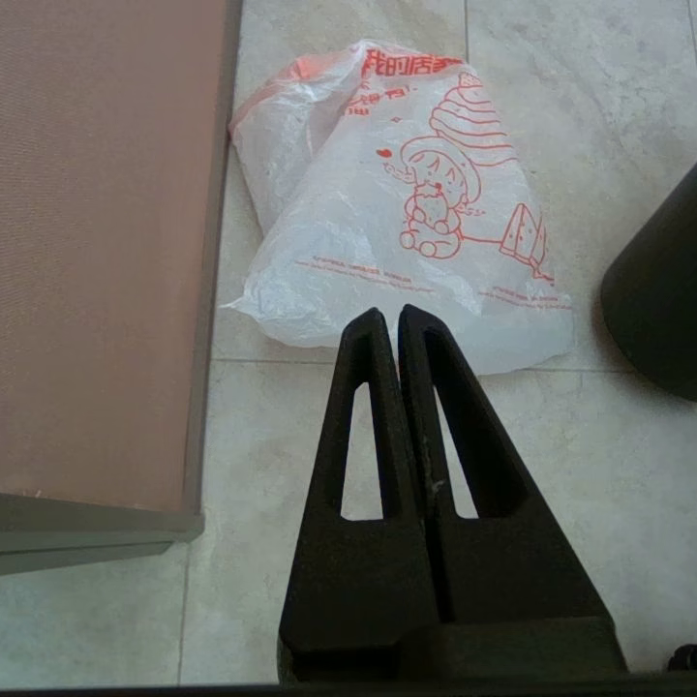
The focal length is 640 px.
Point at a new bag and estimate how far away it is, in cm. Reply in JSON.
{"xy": [400, 212], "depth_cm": 61.8}
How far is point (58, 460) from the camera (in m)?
0.336
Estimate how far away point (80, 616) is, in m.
0.628
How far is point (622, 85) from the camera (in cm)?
85.8
